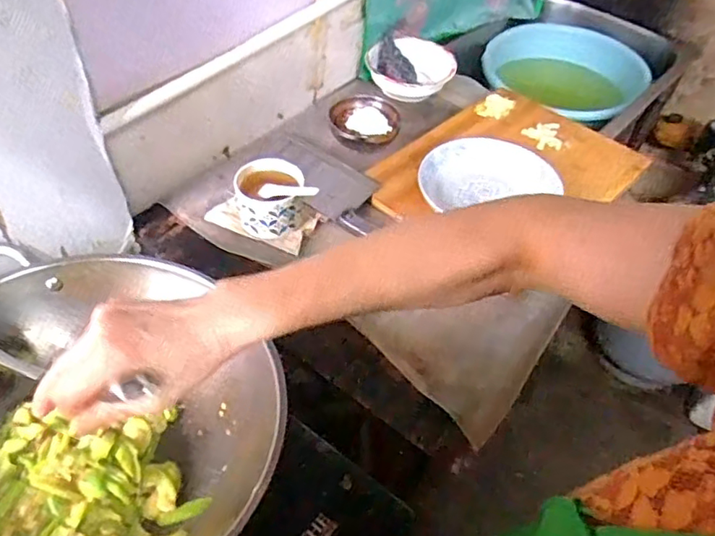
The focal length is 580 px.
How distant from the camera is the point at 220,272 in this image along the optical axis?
734 millimetres

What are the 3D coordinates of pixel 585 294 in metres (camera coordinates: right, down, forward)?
(0.124, 0.015, 0.321)

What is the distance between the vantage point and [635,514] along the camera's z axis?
225mm

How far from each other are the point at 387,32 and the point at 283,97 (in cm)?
25.2

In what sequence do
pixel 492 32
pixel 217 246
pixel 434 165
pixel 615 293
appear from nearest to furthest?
1. pixel 615 293
2. pixel 217 246
3. pixel 434 165
4. pixel 492 32

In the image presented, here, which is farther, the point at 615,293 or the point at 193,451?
the point at 193,451

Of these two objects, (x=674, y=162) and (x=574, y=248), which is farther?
(x=674, y=162)

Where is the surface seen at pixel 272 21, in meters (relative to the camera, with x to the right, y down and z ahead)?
(-0.121, -0.348, 0.822)

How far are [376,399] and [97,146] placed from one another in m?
0.431

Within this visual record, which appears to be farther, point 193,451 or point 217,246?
point 217,246

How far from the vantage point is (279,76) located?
90.7cm

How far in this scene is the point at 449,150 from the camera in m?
0.849

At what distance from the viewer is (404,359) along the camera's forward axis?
2.157 ft

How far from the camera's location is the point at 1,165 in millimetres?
586

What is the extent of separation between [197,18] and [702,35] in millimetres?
1076

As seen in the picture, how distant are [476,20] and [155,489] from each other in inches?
43.44

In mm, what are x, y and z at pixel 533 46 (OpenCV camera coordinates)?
(390, -492, 1314)

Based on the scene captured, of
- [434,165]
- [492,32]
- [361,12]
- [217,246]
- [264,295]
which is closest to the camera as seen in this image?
[264,295]

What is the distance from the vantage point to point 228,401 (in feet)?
1.846

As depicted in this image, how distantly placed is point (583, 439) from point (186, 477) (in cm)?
39.1

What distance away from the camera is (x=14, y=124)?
578mm

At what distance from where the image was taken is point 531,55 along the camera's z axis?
1330mm

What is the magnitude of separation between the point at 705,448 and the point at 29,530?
50.0 cm
